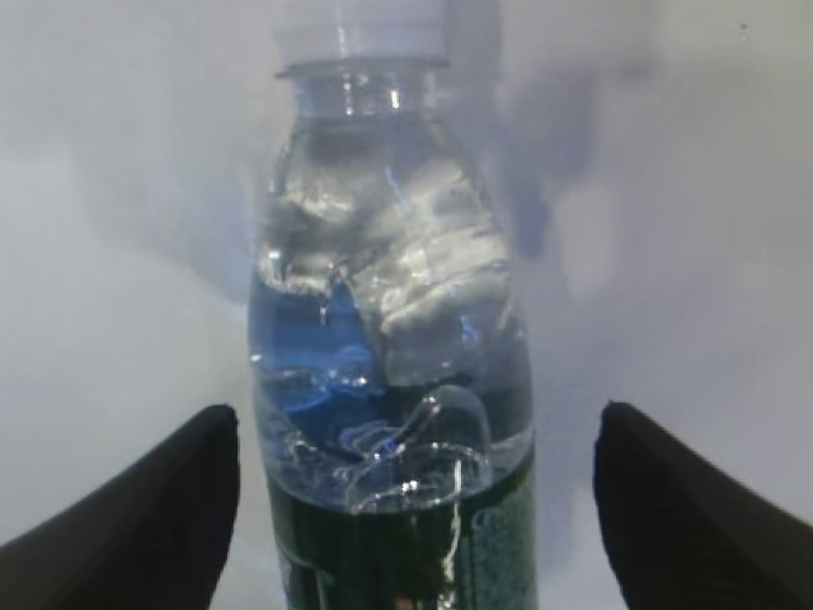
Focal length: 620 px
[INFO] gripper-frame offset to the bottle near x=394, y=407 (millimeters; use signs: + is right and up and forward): [-5, 10, -1]
